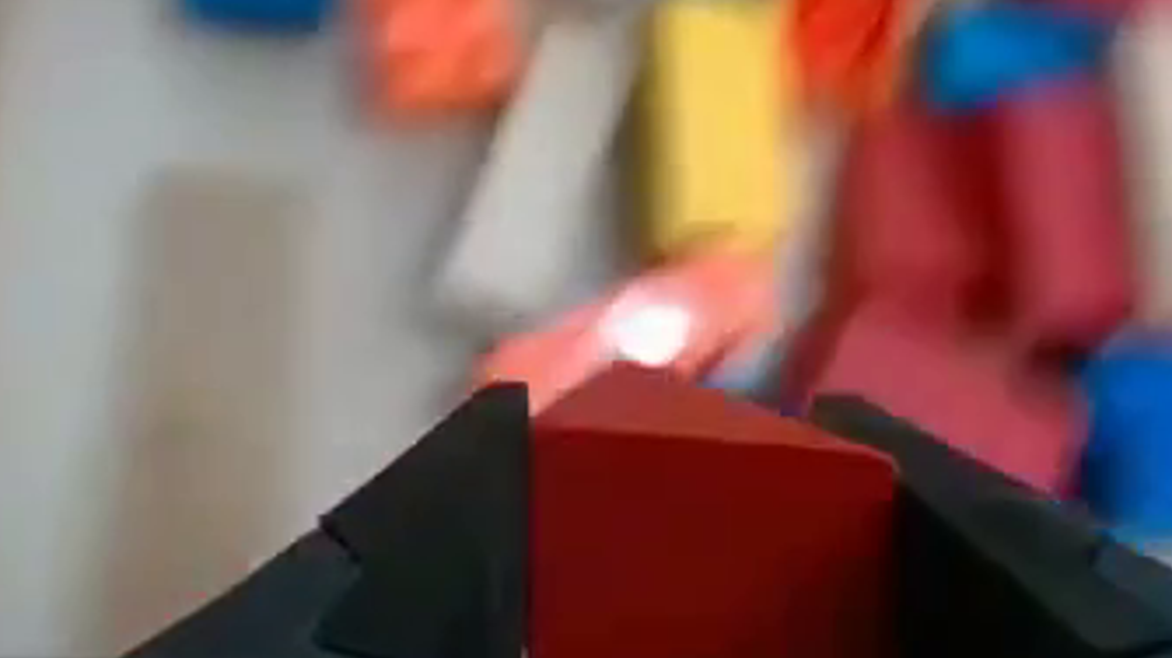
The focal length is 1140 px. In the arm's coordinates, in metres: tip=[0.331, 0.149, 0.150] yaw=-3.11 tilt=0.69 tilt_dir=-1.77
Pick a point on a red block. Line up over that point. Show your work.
Red block: at (704, 586)
Where the gripper would land: (684, 437)
Error right in the picture ≈ -0.003 m
Error up in the picture ≈ -0.014 m
Picture right, in the arm's axes = (cos(yaw), sin(yaw)) = (cos(-3.11), sin(-3.11)) = (-1.000, -0.032)
Picture up, in the arm's axes = (-sin(yaw), cos(yaw)) = (0.032, -1.000)
Move = error right * picture right + error up * picture up = -0.003 * (-1.000, -0.032) + (-0.014) * (0.032, -1.000) = (0.003, 0.014) m
Target = tip + move = (0.331, 0.149) + (0.003, 0.014) = (0.334, 0.163) m
Length of the move = sqrt(0.003^2 + 0.014^2) = 0.014 m
Lined up before the move (within 0.02 m)? 0.014 < 0.02, so yes
